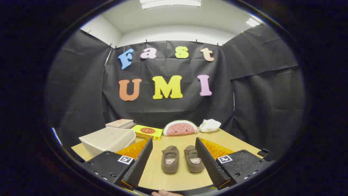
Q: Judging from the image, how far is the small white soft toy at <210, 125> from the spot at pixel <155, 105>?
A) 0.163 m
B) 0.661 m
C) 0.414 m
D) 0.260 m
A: B) 0.661 m
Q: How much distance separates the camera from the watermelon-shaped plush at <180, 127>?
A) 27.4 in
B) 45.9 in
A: A) 27.4 in
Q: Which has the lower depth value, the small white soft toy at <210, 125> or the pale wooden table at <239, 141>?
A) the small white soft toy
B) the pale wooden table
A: B) the pale wooden table
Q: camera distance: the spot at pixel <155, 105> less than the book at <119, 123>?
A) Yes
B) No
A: B) No
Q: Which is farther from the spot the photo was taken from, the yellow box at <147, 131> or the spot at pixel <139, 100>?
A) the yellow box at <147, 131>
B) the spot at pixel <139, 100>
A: B) the spot at pixel <139, 100>
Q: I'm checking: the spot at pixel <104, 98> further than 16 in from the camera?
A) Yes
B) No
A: A) Yes
